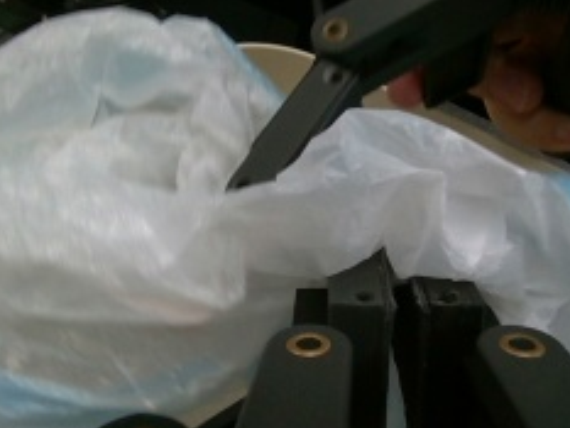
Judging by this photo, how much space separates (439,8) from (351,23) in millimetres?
23

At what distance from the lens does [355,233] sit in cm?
9.2

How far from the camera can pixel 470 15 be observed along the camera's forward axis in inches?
5.57

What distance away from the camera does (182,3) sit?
1.560 m

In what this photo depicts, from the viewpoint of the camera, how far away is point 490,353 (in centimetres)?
6.8

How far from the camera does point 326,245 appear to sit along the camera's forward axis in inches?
3.68

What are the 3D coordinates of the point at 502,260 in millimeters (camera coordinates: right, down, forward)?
(37, 8, 88)

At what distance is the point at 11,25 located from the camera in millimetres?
1543

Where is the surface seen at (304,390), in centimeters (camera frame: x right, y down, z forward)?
(0.2, 2.1, 6.3)

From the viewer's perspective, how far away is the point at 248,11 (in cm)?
147.5

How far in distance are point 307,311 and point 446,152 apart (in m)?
0.042

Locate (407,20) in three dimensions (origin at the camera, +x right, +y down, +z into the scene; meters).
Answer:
(0.032, -0.050, 0.136)

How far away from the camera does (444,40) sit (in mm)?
145

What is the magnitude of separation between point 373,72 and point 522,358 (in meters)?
0.097

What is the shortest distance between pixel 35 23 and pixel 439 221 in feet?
5.655

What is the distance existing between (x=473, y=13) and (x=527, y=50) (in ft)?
0.128

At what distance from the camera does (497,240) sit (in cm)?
9.0
